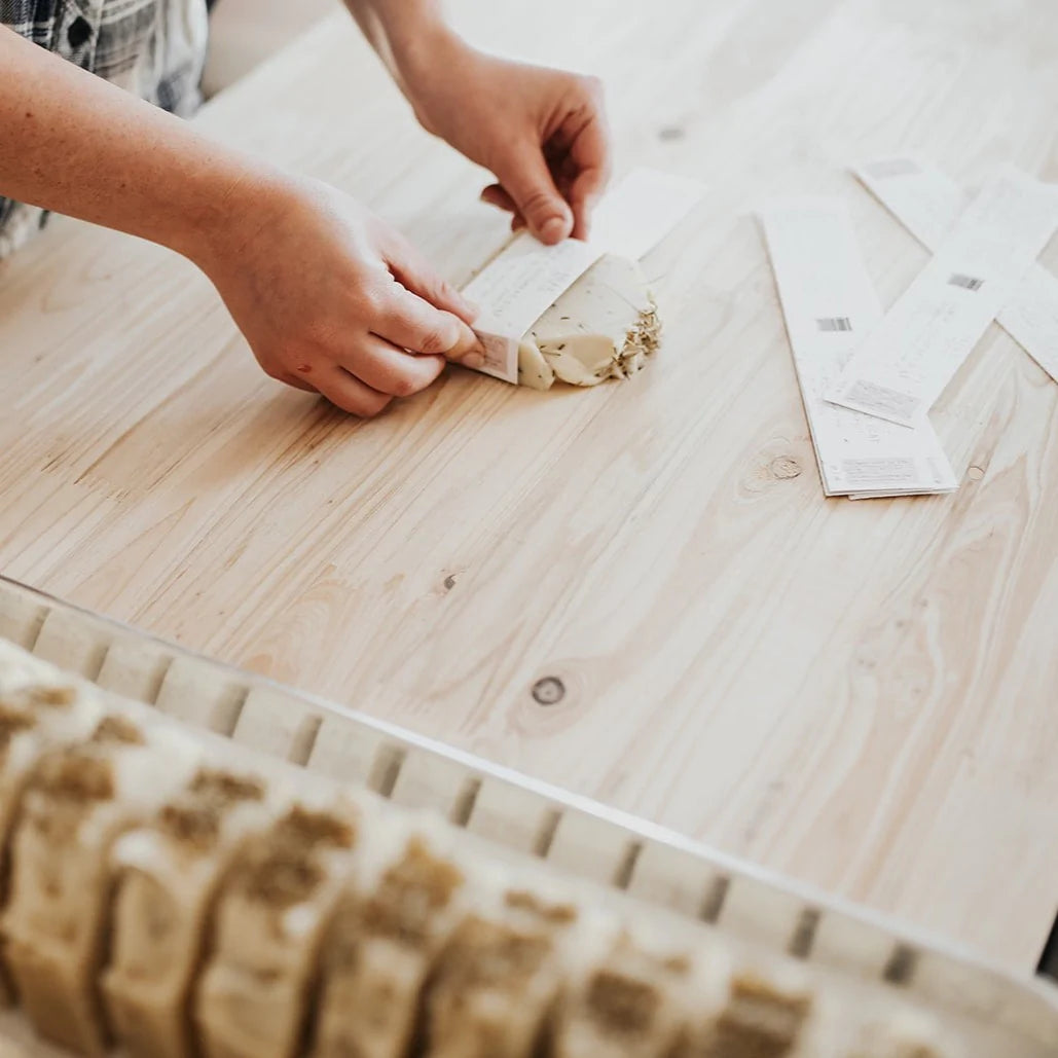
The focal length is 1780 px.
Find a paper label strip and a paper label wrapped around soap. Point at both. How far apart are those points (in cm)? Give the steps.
Paper label strip: at (827, 345), depth ~ 95.9 cm
Paper label wrapped around soap: at (570, 260), depth ~ 97.7 cm
Offset across the image ~ 14.7 cm
Depth offset = 97.7 - 95.9 = 1.8 cm
Distance = sqrt(offset across the image**2 + depth offset**2) = sqrt(14.7**2 + 1.8**2) = 14.8 cm
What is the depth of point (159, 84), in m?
1.182
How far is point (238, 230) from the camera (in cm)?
90.5
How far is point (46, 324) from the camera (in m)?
0.990
